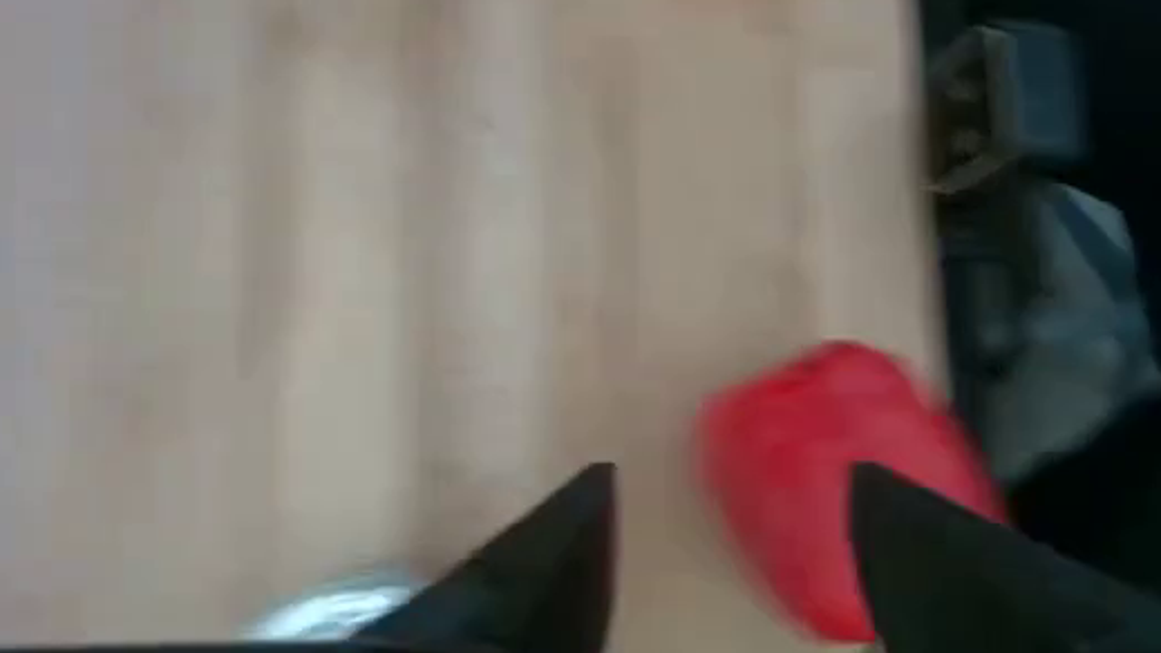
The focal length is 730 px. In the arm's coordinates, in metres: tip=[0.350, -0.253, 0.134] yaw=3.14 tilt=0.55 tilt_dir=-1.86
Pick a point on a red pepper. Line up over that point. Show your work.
Red pepper: at (835, 410)
Spot straight below the gripper: (623, 488)
Offset right in the picture ≈ 0.057 m
Offset up in the picture ≈ 0.022 m
Picture right, in the arm's axes = (cos(yaw), sin(yaw)) = (cos(3.14), sin(3.14)) = (-1.000, 0.002)
Picture up, in the arm's axes = (-sin(yaw), cos(yaw)) = (-0.002, -1.000)
Move = offset right · picture right + offset up · picture up = 0.057 · (-1.000, 0.002) + 0.022 · (-0.002, -1.000) = (-0.057, -0.022) m
New position = tip + move = (0.350, -0.253) + (-0.057, -0.022) = (0.293, -0.275) m
Length of the move = √((-0.057)² + (-0.022)²) = 0.061 m
Lined up already (within 0.02 m)? 0.061 ≥ 0.02, so no
